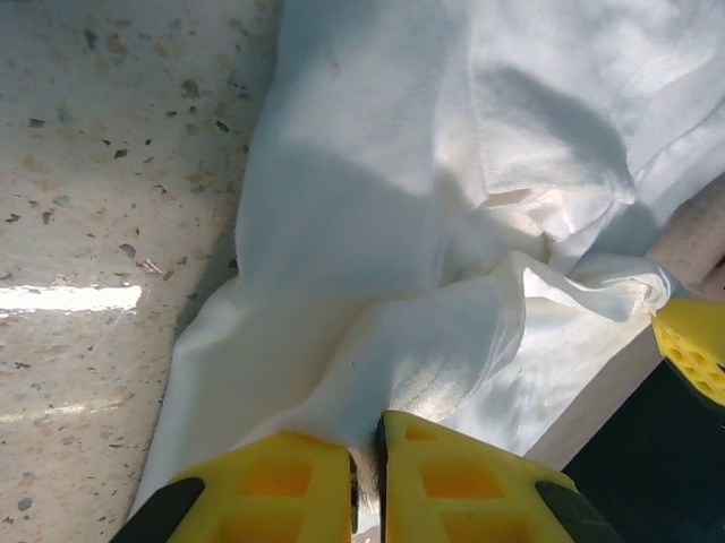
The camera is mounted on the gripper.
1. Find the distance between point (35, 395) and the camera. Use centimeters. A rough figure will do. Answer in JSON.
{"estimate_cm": 10}
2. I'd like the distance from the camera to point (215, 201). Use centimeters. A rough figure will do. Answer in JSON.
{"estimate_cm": 10}
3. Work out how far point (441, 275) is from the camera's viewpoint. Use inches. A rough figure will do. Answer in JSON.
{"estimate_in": 6}
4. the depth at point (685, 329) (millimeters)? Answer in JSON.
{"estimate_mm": 227}
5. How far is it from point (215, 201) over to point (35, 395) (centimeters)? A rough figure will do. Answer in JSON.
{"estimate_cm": 6}
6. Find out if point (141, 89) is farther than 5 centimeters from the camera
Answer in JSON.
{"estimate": true}
